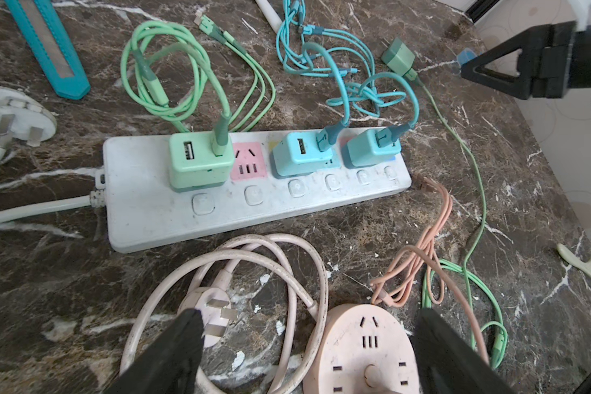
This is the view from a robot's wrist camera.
After a horizontal flip of the picture, would the pink outlet sit further to the right or left than the pink round socket?
right
If you read the image row by row starting at the top edge, which of the pink round socket or the white power strip comes up first?
the white power strip
From the wrist camera's view, if the gripper slides right, is it moving toward or away from the pink round socket?
toward
If you swept your eyes up from the bottom edge of the picture, which of the pink outlet or the pink round socket would you come to first?
the pink round socket
If the gripper's shell got scuffed by the pink outlet, which side, left or right in the camera's view, would the scuff most likely be on?
left
